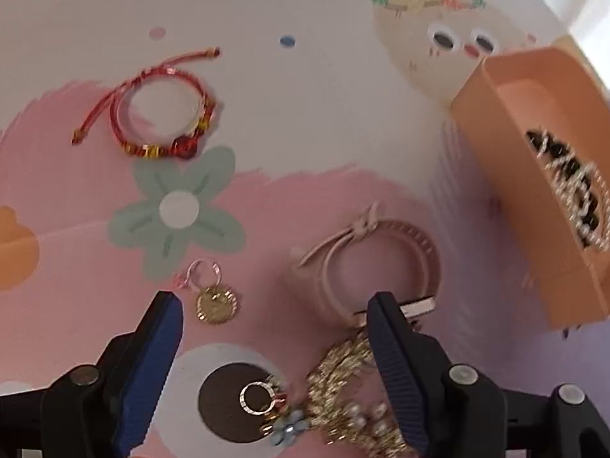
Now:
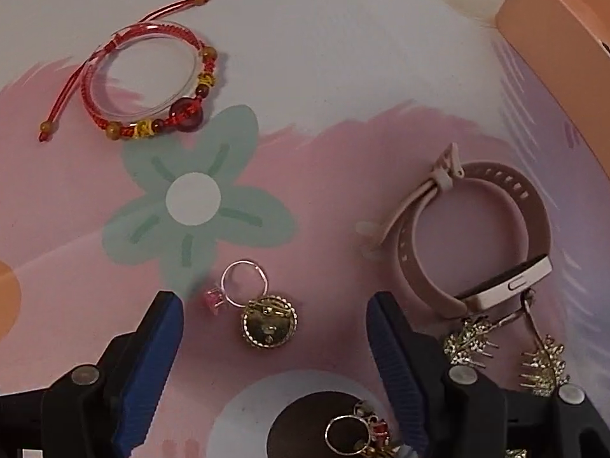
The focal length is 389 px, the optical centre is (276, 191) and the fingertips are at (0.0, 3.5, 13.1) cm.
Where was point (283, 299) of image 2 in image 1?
[229, 291]
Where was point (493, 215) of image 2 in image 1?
[403, 260]
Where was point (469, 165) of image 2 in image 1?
[386, 220]
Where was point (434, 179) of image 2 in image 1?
[352, 226]
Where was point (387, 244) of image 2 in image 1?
[310, 266]
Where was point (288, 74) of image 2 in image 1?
[266, 128]
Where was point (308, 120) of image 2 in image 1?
[273, 166]
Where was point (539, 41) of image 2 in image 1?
[479, 127]
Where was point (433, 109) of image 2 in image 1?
[372, 172]
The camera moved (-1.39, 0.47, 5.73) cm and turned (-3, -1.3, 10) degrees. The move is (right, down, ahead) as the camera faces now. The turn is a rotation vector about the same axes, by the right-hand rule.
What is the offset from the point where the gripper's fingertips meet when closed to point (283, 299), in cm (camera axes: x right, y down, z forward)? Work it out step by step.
In image 1: (229, 291)
Lens distortion: small
With the camera's turn undone = (229, 291) rotated by (3, 1.3, -10) degrees = (254, 275)
Shift in x = 254 − 283 = -29 px
Pixels from centre = 254 − 276 = -22 px
Depth = (focal length × move right − pixels from centre × move ahead) ÷ shift = (389 × (-1.39) − (-22) × 5.73) ÷ (-29) = (-540.71 − (-126.06)) ÷ (-29) = -414.65 ÷ (-29) = 14.3 cm
Right of the camera = (x − centre x) × depth ÷ focal length = (283 − 276) × 14.3 ÷ 389 = 0.3 cm
Down from the camera = (y − centre y) × depth ÷ focal length = (299 − 191) × 14.3 ÷ 389 = 4.0 cm
From the fingertips = (right, down, depth) − fingertips = (0.3, 4.0, 14.3) − (0.0, 3.5, 13.1) = (0.3, 0.5, 1.2) cm
Between the fingers? maybe
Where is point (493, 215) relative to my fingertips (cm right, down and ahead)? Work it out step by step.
In image 1: (403, 260)
Lens distortion: too large to triangulate
Depth ≈ 14.8 cm
Right of the camera ≈ 9.3 cm
Down from the camera ≈ 1.1 cm
From the fingertips = (right, down, depth) − fingertips = (9.3, 1.1, 14.8) − (0.0, 3.5, 13.1) = (9.3, -2.4, 1.7) cm
Between the fingers? no
